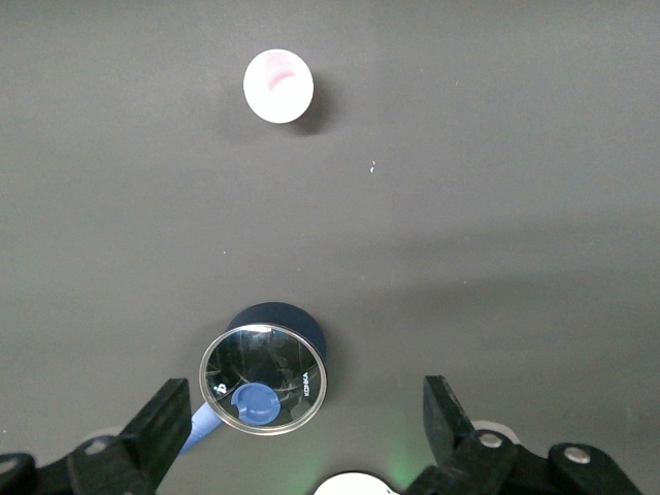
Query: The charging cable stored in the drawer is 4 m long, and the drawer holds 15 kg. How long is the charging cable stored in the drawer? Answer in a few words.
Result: 4 m long
Query: Depth to the dark blue saucepan near x=270, y=371, please. Measure in centimeters. Answer in JSON.
Result: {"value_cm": 53.0}
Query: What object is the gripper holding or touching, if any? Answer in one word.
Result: Nothing
Query: Guess how far pixel x=4, y=184 is from the lens. Measure in centimeters. Answer in JSON.
Result: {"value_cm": 55.2}
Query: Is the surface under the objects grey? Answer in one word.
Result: Yes
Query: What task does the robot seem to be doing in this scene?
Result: It seems to be getting ready to handle the items on the grey surface.
